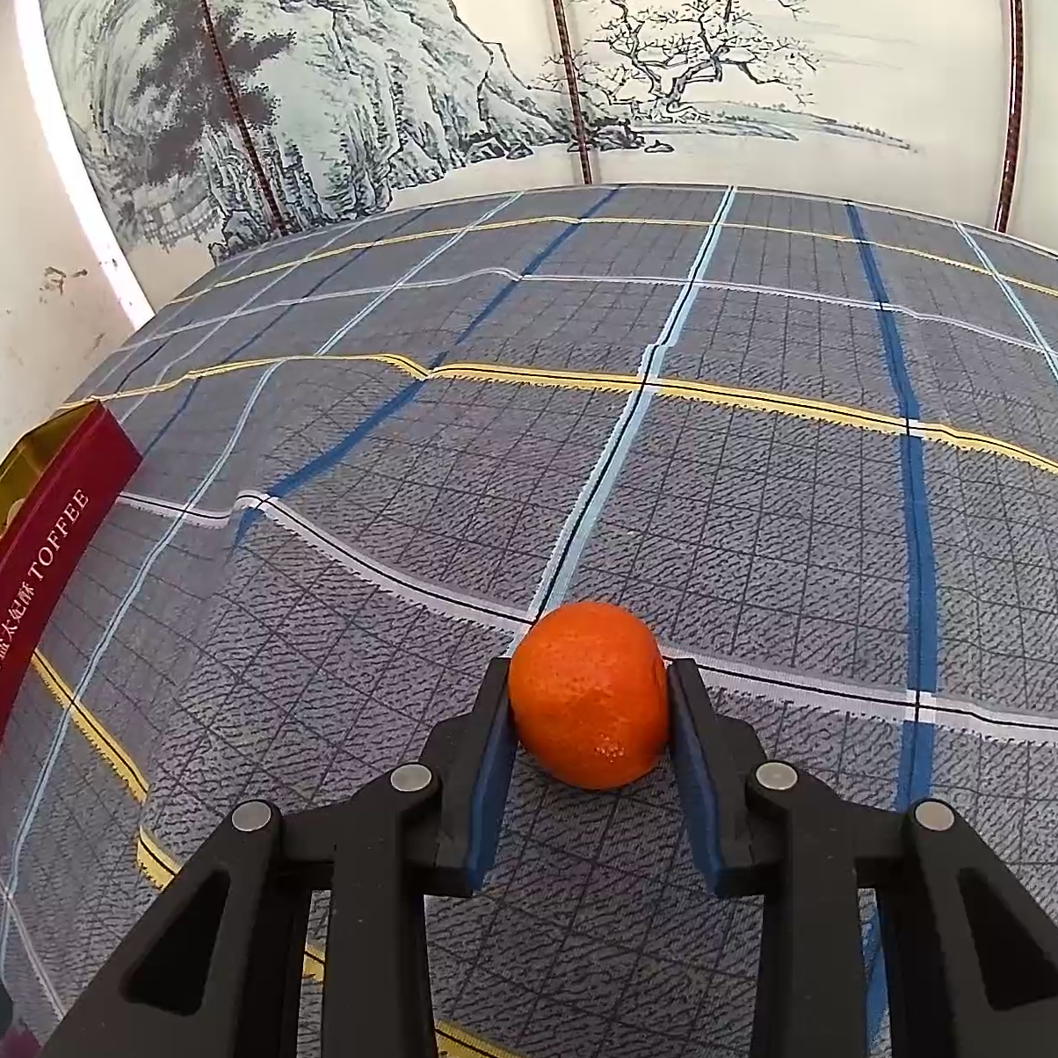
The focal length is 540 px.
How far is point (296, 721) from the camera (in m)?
0.119
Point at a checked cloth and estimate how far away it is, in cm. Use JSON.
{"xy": [858, 510], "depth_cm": 15.5}
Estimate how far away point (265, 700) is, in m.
0.118
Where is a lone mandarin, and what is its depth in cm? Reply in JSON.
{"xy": [588, 693], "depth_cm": 9.7}
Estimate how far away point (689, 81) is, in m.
0.419
